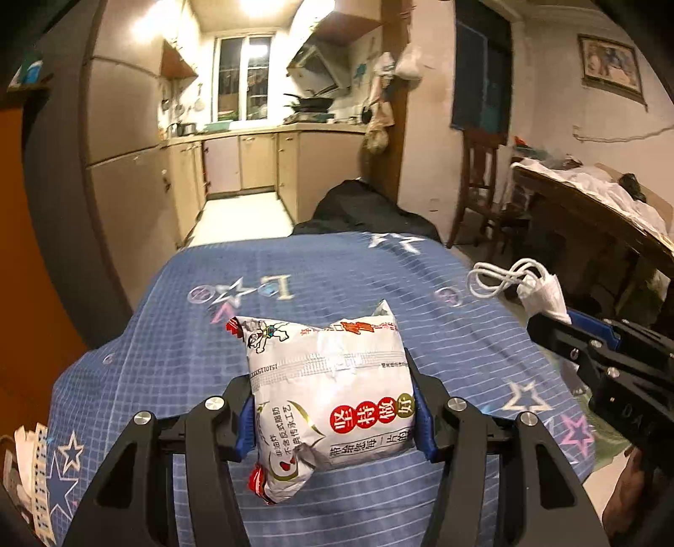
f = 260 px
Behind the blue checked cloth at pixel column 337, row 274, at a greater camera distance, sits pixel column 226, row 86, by 2.00 m.
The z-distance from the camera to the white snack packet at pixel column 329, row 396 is 0.08 m.
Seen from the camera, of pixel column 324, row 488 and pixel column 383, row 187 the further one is pixel column 383, row 187.
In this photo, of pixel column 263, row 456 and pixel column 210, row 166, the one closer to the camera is pixel column 263, row 456.
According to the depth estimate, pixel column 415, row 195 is 1.58 m from the camera.
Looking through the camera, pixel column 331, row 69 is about 1.66 m away.
